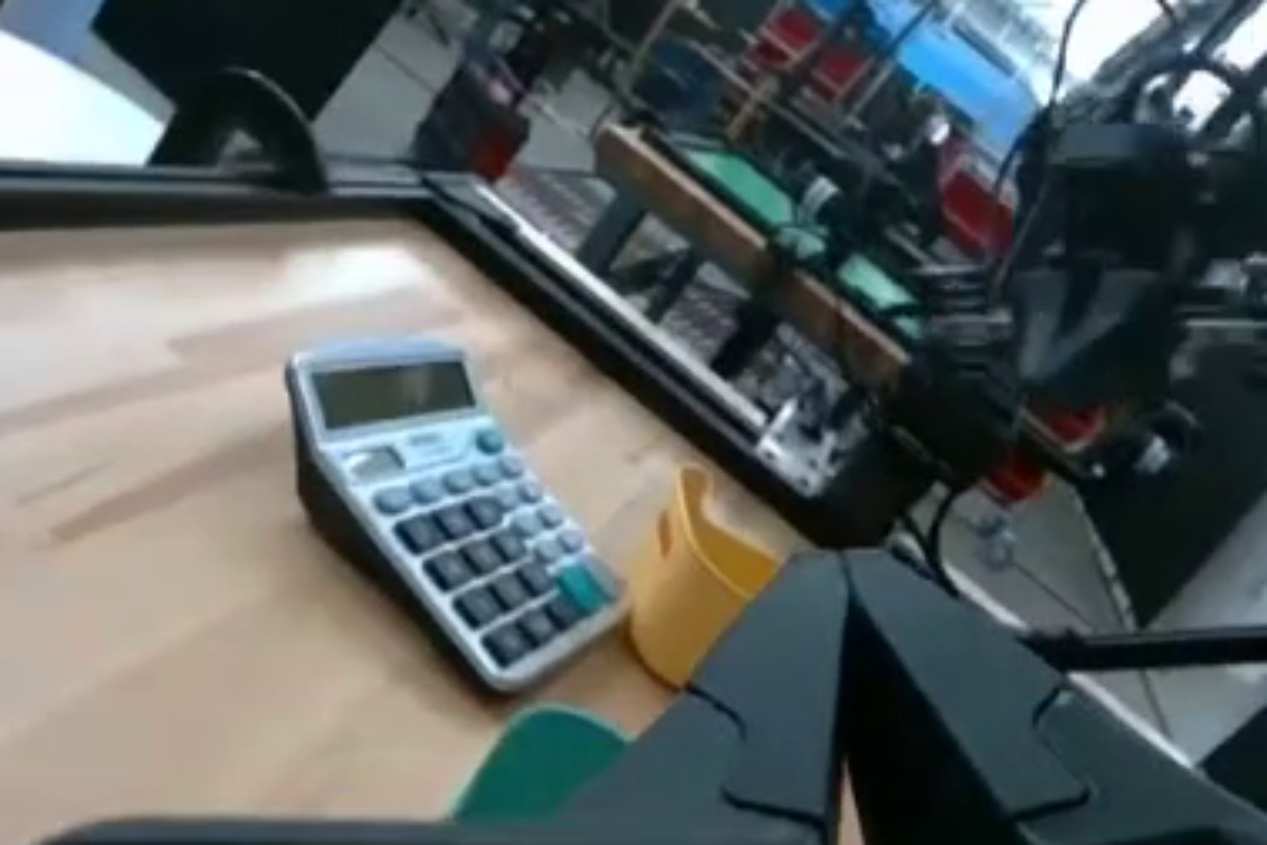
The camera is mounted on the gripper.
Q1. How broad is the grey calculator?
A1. approx. 5.9 in

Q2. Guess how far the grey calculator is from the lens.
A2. approx. 16.2 in

